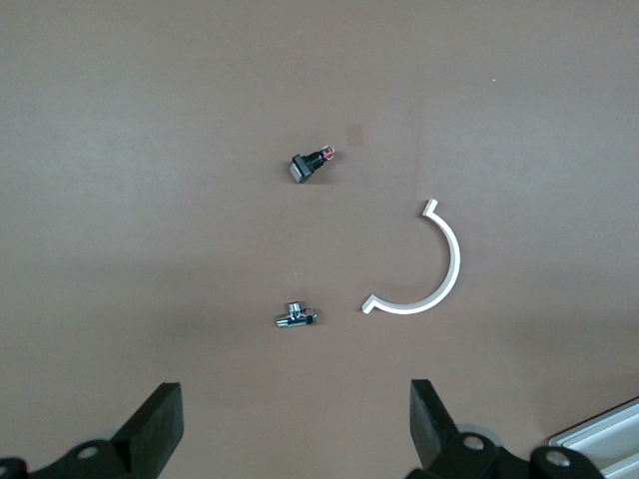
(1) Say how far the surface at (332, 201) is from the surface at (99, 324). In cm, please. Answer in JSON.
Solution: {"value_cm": 42.0}
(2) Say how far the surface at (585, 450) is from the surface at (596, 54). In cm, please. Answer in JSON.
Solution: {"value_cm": 58.3}
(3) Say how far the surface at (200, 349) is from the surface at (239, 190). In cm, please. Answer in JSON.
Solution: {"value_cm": 26.0}
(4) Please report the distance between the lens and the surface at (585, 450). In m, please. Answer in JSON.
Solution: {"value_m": 0.577}
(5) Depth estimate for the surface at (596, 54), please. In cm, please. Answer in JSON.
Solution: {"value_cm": 54.9}
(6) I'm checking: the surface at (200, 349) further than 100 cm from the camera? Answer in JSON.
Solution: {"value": false}
